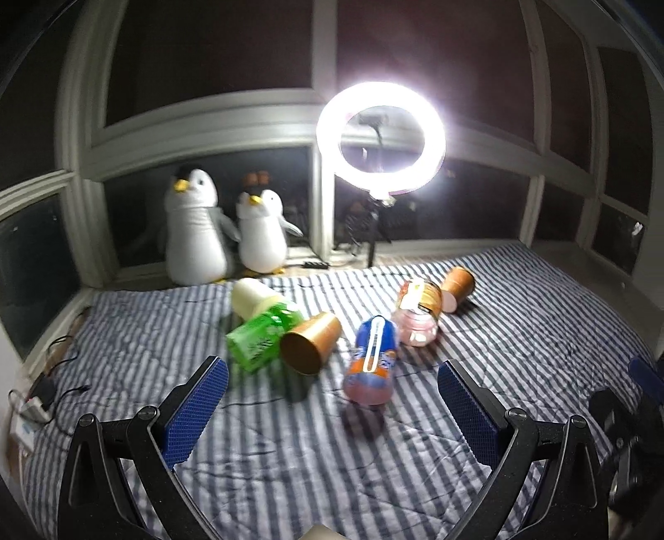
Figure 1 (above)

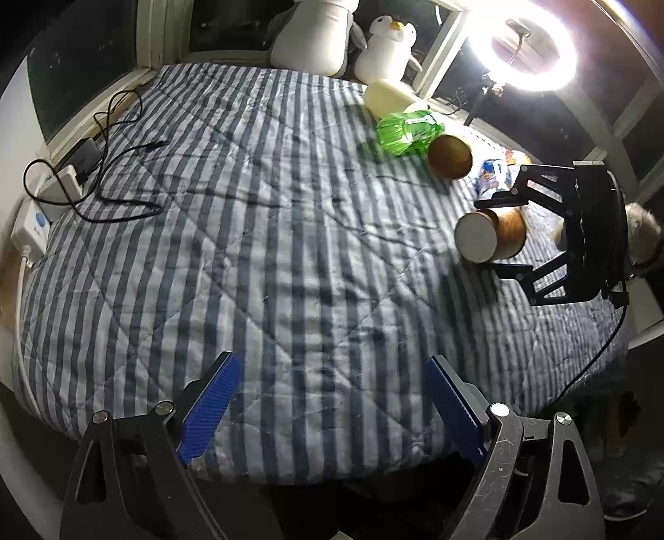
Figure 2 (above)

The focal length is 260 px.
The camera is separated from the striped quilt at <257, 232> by 218 mm.
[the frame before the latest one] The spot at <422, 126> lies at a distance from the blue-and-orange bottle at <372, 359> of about 459 mm.
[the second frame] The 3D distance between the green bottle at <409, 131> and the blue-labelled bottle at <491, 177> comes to 156 mm.
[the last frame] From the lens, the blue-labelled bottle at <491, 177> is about 326 mm away.
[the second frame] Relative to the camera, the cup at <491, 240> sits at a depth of 218 mm.
